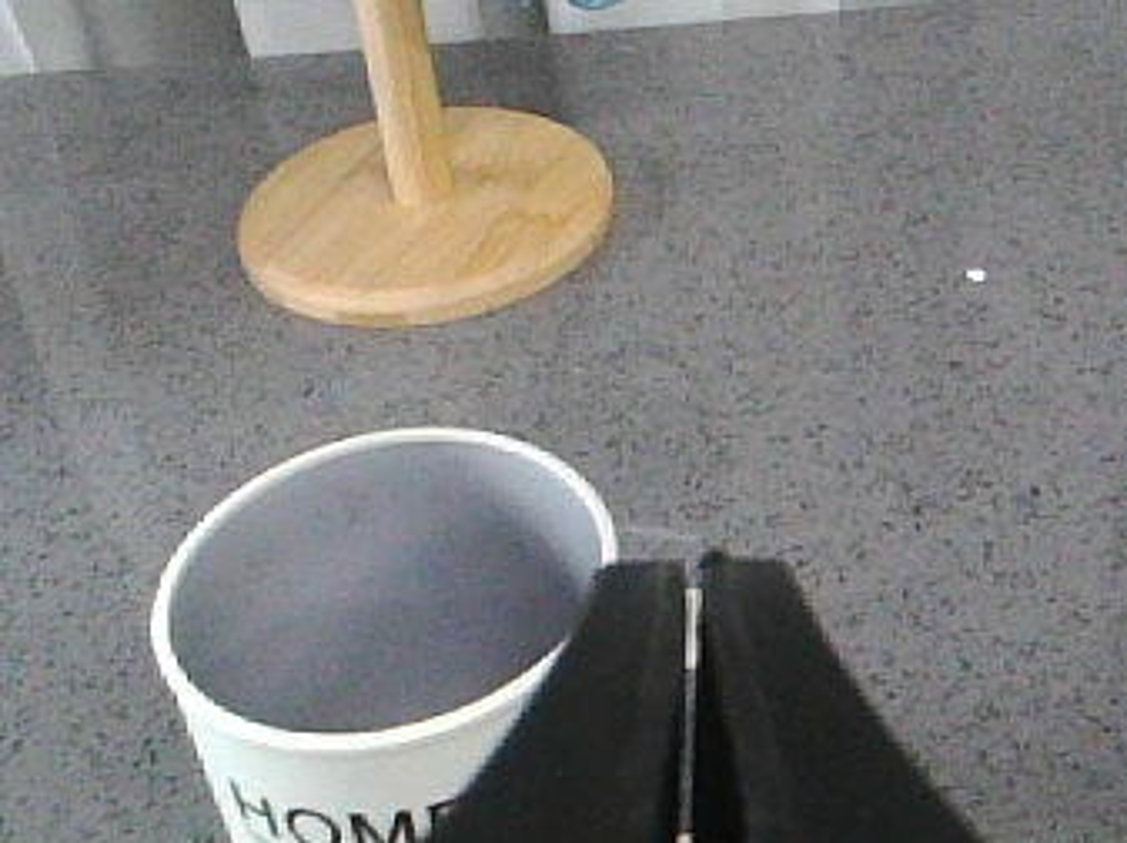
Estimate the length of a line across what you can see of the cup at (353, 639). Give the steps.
Real span ≈ 8.5 cm
Opposite edges: (207, 785), (543, 450)
Apparent span = √((543 − 207)² + (785 − 450)²) = 474 px
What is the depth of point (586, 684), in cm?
9.3
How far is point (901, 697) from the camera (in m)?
0.39
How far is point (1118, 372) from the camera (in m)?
0.49
